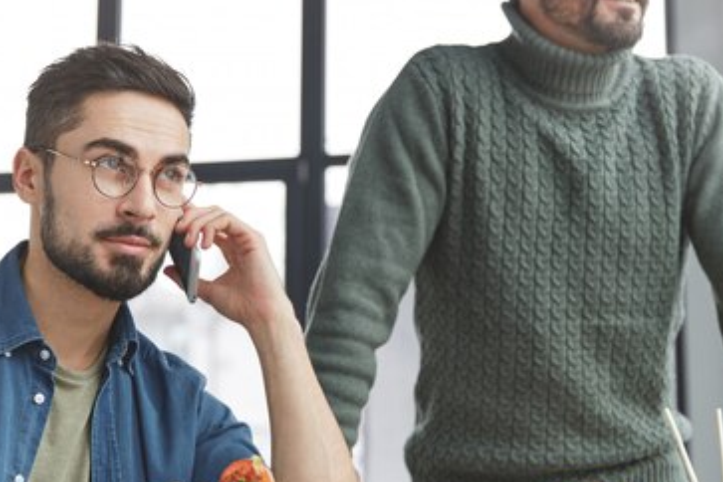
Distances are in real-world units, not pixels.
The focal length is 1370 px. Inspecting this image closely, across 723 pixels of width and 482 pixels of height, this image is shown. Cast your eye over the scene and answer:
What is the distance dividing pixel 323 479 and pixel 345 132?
2311 millimetres

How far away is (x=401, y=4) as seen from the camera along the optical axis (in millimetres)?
3933

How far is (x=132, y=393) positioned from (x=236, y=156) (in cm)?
231

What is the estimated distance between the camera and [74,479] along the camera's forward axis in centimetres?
156

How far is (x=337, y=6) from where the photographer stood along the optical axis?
393 cm

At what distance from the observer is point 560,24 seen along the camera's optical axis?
1828mm

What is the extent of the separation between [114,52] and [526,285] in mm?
608

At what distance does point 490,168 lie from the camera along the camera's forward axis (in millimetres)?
1813

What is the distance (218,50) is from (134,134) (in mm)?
2362

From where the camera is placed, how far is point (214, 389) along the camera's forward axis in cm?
386

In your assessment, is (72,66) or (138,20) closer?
(72,66)

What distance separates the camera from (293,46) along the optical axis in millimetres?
3934

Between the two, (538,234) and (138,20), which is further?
(138,20)

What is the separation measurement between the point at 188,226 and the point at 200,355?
2236 millimetres

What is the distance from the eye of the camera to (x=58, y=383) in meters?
1.61

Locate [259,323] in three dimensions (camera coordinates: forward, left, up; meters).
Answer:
(1.68, 0.12, -0.10)

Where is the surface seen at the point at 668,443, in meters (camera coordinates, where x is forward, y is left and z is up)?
(1.78, -0.40, -0.26)

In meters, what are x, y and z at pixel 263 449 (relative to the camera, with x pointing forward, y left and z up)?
(3.78, 0.27, -0.57)

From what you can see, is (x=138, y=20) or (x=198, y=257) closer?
(x=198, y=257)

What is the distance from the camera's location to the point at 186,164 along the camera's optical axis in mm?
1682

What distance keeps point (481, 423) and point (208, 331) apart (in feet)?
7.04
